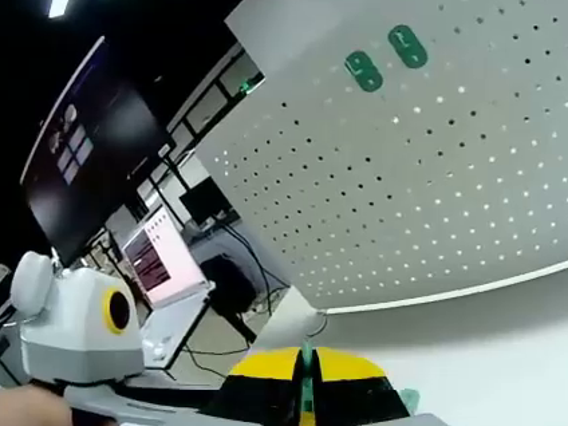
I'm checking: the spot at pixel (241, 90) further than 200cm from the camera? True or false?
true
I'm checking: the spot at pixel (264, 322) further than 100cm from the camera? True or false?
true
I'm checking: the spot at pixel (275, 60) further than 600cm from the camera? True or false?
false
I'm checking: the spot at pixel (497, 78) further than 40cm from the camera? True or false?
false
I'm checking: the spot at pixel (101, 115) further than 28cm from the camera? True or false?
true
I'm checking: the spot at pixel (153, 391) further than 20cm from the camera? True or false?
false
